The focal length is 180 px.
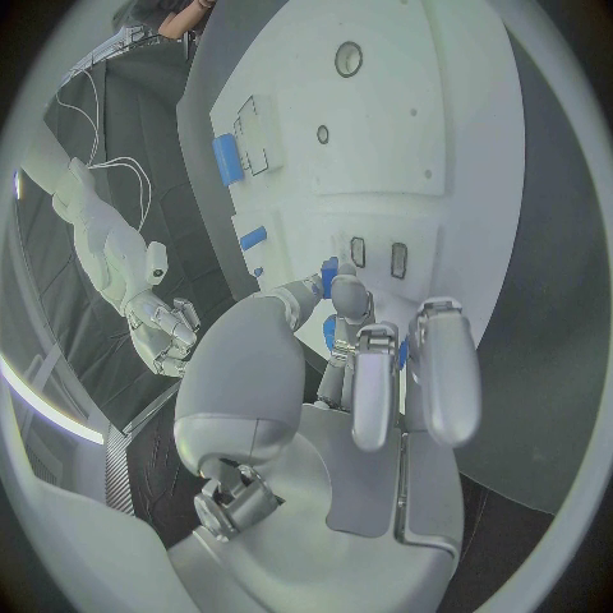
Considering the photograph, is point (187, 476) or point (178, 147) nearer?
point (187, 476)

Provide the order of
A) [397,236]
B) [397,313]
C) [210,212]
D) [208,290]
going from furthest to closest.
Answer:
[208,290]
[210,212]
[397,313]
[397,236]

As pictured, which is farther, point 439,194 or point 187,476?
point 187,476

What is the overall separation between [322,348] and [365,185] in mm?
226

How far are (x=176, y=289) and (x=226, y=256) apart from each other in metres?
0.754

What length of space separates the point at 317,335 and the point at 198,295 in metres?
1.110

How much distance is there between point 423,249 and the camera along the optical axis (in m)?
0.103

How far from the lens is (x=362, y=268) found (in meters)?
0.150

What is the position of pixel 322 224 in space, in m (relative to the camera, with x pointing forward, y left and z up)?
(0.164, -0.013, 0.067)

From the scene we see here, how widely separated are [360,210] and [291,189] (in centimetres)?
8.6

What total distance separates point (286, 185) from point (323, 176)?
0.062 m

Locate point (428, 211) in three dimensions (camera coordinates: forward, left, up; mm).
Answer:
(95, -81, 53)

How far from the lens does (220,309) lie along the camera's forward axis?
121.5cm

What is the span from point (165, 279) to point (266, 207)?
1.056 meters

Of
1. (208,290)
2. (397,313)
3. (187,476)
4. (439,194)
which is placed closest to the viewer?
(439,194)

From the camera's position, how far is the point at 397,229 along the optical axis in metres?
0.111

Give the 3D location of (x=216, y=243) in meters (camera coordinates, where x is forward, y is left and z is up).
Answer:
(0.516, 0.310, 0.174)

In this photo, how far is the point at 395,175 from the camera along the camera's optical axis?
0.307 feet

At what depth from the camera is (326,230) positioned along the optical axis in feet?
0.534

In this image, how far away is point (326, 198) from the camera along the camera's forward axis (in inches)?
5.88

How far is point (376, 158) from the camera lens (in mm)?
96

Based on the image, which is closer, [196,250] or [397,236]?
[397,236]

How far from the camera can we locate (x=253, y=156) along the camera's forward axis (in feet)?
0.539
